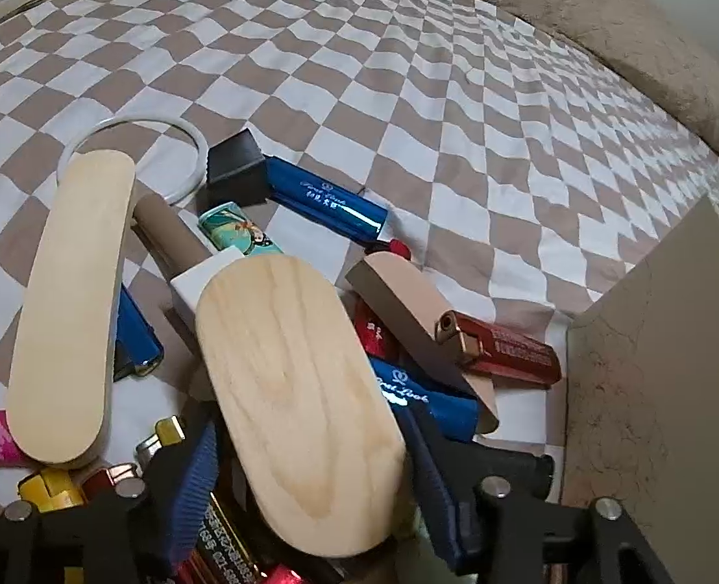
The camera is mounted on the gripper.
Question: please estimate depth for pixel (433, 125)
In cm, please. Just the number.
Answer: 27.8

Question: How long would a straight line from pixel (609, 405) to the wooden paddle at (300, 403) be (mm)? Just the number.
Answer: 141

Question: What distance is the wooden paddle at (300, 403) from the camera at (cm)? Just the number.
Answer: 9.9

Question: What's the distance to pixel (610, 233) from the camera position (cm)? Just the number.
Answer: 27.3

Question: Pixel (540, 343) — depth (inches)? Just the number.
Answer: 7.2

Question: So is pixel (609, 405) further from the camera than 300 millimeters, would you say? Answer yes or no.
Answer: no

